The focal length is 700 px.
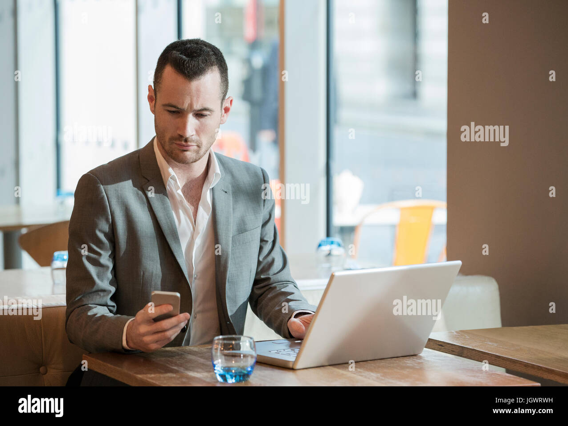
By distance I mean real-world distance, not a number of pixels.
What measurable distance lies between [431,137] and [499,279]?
3796 millimetres

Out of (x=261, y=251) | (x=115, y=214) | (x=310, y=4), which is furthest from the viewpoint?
(x=310, y=4)

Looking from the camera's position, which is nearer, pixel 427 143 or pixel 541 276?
pixel 541 276

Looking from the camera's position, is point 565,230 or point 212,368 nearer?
point 212,368

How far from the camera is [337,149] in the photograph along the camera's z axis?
4.98m

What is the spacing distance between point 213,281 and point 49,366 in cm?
51

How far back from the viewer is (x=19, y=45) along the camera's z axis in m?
6.86

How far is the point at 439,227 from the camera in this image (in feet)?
15.6

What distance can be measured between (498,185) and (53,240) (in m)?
2.21

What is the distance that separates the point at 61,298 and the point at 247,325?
59cm

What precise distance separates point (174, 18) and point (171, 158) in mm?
4352

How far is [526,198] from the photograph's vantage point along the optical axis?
7.84 ft

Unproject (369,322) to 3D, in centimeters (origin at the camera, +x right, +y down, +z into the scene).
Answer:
(17, 22, 143)

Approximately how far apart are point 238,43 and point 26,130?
2605 millimetres

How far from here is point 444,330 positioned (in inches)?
95.7

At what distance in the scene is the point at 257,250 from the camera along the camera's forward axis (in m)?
1.96

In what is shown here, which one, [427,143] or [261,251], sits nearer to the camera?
[261,251]

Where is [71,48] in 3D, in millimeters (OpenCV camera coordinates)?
(-2097, -1625, 6934)

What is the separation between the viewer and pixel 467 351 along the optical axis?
5.67 ft

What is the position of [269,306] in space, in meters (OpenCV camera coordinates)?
(-0.04, 0.25, 1.88)

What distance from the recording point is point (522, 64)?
240cm

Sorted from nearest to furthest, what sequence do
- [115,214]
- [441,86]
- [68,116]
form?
[115,214]
[441,86]
[68,116]

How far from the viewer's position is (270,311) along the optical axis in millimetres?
1869
